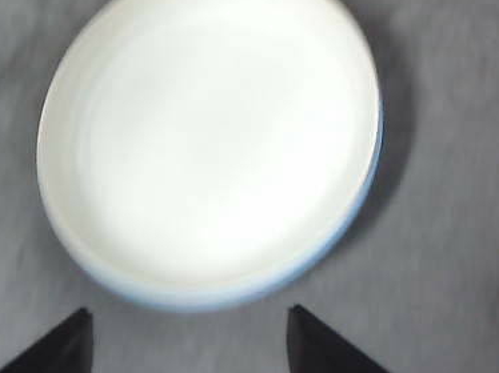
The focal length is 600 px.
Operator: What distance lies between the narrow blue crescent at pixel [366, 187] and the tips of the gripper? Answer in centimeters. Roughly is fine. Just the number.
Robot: 19
